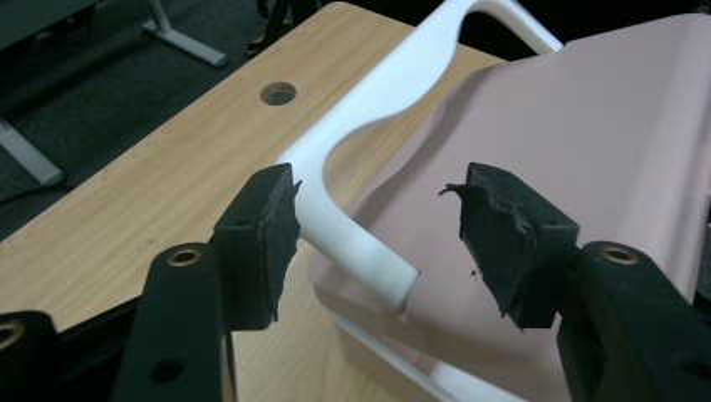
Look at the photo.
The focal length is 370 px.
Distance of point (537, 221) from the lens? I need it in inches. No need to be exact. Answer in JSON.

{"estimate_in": 3}

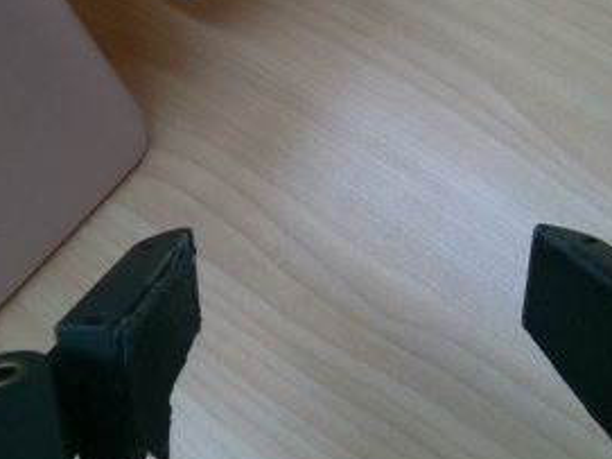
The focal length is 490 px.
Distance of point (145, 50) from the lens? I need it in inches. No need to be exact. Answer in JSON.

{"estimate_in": 10}

